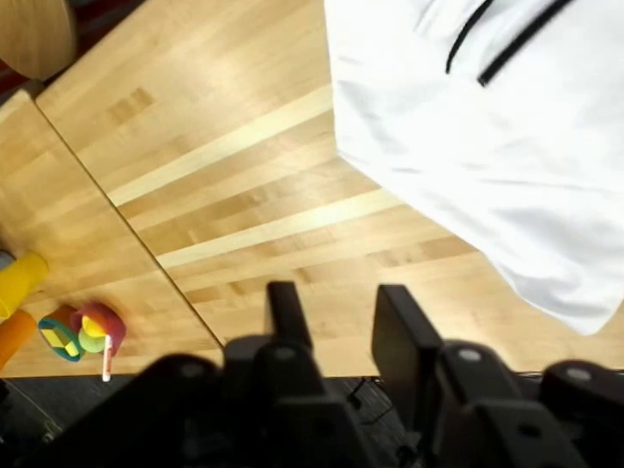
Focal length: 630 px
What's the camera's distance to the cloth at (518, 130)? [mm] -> 608 mm.
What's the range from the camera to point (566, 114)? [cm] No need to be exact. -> Estimated at 58 cm.
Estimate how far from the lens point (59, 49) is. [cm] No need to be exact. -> Its depth is about 131 cm.
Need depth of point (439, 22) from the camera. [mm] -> Around 573 mm.
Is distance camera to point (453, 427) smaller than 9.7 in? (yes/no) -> Yes
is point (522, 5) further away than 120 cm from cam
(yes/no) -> No
